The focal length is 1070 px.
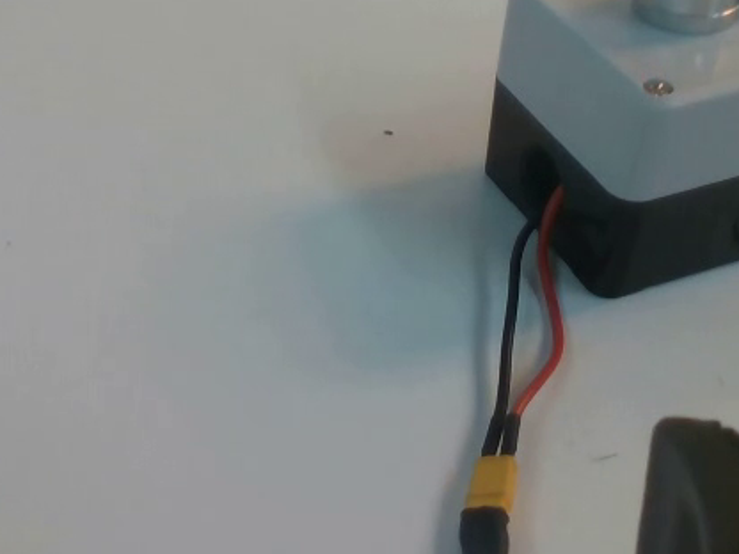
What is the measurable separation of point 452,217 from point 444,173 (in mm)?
23

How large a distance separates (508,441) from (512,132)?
4.17 inches

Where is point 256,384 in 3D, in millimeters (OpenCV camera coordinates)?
(-30, 29, 286)

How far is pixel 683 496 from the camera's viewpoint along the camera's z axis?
103 millimetres

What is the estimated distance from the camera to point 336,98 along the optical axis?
15.23 inches

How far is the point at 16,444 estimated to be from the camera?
10.59 inches

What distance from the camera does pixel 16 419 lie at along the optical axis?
27.5 centimetres

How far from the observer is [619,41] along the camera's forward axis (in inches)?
11.29

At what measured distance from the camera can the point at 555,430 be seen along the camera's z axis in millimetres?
278

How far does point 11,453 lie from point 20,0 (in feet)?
0.774

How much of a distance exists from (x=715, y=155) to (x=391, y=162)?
11.0cm

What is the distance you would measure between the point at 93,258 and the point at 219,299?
43 mm

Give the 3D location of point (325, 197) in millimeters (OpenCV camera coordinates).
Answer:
(-14, -26, 345)

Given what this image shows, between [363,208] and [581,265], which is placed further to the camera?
[363,208]

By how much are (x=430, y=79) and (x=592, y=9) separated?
106 mm

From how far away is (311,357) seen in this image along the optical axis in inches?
11.57

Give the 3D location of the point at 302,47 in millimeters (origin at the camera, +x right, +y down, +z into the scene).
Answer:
(-26, -89, 412)

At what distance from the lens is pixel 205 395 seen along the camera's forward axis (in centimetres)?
28.3

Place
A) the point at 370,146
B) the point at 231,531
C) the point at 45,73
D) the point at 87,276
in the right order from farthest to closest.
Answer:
the point at 45,73
the point at 370,146
the point at 87,276
the point at 231,531

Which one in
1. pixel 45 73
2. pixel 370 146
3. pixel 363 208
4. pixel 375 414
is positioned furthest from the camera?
pixel 45 73

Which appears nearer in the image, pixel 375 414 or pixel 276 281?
pixel 375 414

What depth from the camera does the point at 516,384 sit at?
29.0 cm

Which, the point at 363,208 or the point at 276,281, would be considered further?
the point at 363,208
